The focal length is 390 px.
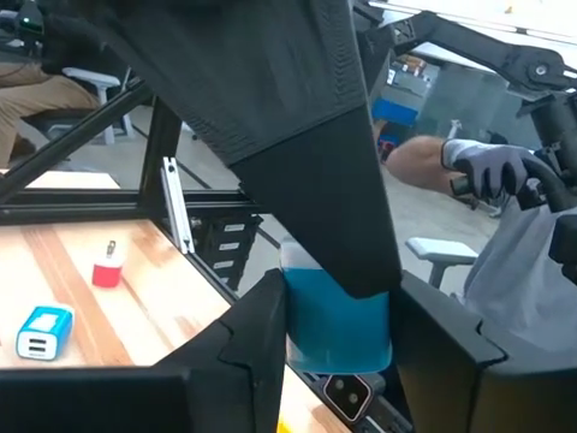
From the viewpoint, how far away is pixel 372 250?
8.0 centimetres

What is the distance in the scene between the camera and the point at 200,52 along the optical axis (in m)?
0.07

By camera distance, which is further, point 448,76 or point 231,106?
point 448,76

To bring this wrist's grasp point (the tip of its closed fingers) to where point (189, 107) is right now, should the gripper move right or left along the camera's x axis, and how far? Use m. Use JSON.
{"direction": "left", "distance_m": 0.033}

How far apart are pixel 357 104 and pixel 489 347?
0.05 metres

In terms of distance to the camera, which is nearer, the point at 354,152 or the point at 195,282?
the point at 354,152

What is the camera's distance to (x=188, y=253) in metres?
0.59

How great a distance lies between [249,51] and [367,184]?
0.105 feet

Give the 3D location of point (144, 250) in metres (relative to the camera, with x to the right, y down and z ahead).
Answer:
(-0.204, 0.049, 0.563)

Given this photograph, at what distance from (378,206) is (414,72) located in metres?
4.68

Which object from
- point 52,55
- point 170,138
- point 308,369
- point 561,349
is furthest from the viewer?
point 52,55

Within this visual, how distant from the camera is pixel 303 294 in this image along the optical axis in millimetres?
98

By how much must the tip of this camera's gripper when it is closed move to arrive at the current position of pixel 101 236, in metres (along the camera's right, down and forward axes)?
(-0.280, 0.008, 0.454)

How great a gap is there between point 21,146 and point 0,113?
226mm

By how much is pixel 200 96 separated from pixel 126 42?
1.5 centimetres

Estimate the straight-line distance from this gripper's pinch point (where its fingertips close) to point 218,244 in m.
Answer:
0.68

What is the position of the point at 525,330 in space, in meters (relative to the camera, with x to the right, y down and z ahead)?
(0.335, 0.160, 0.529)

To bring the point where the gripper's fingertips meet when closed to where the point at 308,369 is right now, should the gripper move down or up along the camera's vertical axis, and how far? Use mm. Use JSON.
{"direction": "down", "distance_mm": 19}

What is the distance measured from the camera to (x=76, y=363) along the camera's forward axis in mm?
354

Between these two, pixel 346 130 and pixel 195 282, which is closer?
pixel 346 130

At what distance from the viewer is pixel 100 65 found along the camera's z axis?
84.26 inches

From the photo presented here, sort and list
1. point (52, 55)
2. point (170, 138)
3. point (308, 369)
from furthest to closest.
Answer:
point (52, 55)
point (170, 138)
point (308, 369)

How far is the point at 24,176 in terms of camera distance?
512 millimetres

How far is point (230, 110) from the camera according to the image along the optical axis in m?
0.07

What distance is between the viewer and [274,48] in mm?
67

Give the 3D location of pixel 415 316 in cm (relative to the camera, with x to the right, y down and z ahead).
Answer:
(2.7, 2.1, 8.1)

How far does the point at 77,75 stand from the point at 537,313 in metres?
2.33
